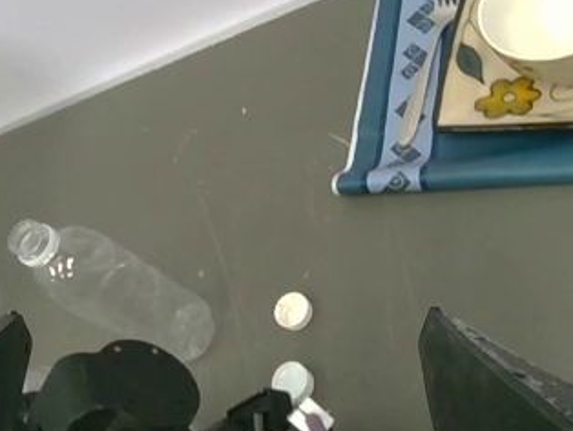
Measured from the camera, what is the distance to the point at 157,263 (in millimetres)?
710

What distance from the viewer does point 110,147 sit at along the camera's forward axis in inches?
33.08

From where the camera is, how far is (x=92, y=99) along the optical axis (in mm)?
910

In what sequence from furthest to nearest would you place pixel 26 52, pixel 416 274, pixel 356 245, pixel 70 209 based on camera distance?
pixel 26 52 → pixel 70 209 → pixel 356 245 → pixel 416 274

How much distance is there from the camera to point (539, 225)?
1.767 ft

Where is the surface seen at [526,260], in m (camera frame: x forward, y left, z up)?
(0.532, -0.174, -0.033)

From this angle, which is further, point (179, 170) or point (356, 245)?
point (179, 170)

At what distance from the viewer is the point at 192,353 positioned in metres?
0.62

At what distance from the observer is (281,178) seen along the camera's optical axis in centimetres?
68.6

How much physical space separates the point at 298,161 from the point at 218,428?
0.965 ft

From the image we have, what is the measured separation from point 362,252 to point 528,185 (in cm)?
14.0

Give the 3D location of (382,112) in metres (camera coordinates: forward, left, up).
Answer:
(0.661, -0.086, 0.094)

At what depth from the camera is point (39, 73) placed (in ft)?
3.04

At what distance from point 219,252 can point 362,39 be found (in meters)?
0.26

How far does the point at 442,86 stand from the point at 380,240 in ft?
0.48

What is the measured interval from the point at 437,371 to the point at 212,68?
0.72m

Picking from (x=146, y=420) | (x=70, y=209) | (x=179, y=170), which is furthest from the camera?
(x=70, y=209)

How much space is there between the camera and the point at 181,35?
2.838 feet

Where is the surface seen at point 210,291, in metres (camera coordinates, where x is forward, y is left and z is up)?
(0.660, 0.071, -0.070)

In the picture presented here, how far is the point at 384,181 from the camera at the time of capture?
1.976 feet

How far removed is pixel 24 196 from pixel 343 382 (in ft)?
1.70

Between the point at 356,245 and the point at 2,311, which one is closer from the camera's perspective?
the point at 356,245

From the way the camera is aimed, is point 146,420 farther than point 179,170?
No
